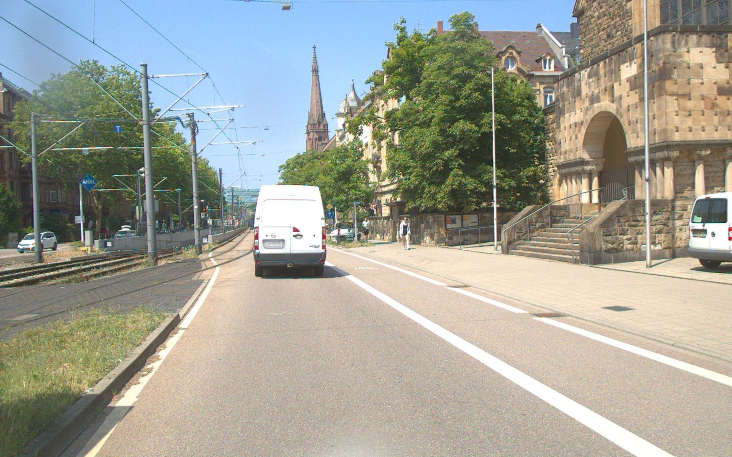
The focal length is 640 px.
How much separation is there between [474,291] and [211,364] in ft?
26.8

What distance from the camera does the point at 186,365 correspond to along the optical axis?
7.03 metres

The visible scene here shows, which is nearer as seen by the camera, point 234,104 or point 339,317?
point 339,317

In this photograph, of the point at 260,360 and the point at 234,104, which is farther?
the point at 234,104

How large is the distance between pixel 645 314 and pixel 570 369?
3.61 m

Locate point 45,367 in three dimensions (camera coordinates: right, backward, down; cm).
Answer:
(-302, -612, 125)

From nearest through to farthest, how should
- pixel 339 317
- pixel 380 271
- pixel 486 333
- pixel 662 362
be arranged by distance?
pixel 662 362 < pixel 486 333 < pixel 339 317 < pixel 380 271

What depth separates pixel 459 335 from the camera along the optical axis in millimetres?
8666

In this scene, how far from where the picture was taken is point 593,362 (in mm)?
7076

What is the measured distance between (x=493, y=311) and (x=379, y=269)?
29.9 feet

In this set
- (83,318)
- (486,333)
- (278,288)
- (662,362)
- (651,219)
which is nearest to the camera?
(662,362)

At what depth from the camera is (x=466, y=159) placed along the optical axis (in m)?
34.2

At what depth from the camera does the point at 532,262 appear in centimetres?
1994

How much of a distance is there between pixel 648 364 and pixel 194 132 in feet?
106

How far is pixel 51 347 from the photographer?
709 centimetres

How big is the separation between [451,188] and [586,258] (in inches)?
783

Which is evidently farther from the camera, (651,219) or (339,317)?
(651,219)

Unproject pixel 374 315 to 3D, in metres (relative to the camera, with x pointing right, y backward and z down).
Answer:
(0.15, -10.61, 1.37)

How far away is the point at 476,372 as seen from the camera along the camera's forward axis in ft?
21.5

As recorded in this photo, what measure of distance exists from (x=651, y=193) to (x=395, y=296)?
28.5 ft

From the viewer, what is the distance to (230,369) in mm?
6816

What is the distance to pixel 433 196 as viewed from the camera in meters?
33.9

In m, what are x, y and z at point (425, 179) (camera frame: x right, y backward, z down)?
(3.15, -34.17, -2.50)
